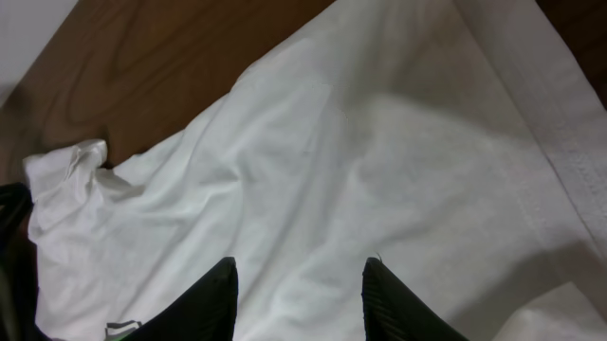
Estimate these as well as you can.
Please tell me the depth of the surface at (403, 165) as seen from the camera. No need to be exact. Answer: 0.18 m
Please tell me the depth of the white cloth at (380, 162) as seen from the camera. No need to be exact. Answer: 0.19 m
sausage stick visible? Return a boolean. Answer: false
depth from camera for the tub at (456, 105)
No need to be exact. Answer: not found
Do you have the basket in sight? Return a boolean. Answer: false
